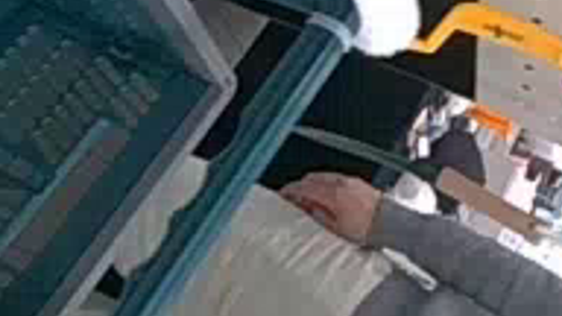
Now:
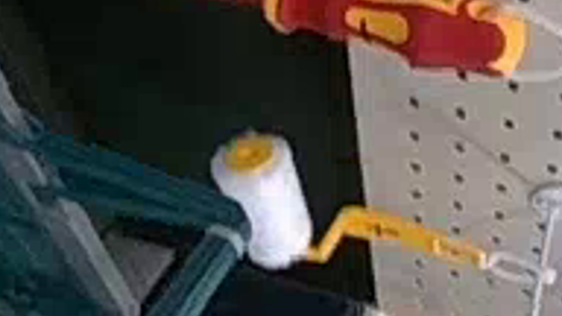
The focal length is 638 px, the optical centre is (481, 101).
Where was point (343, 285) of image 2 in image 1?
[439, 74]
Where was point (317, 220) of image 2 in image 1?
[427, 12]
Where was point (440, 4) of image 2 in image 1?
out of view
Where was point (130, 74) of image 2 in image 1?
out of view
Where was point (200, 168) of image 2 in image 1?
out of view
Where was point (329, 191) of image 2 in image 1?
out of view
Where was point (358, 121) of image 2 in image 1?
out of view
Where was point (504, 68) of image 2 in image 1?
out of view
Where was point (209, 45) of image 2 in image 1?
out of view
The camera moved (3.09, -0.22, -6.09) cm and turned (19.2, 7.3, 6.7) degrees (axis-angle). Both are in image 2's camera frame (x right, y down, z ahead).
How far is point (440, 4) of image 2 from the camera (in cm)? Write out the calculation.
In image 1: out of view, so can't triangulate
Estimated depth ≈ 22.5 cm
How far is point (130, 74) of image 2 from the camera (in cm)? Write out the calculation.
In image 1: out of view, so can't triangulate
Estimated depth ≈ 44.3 cm
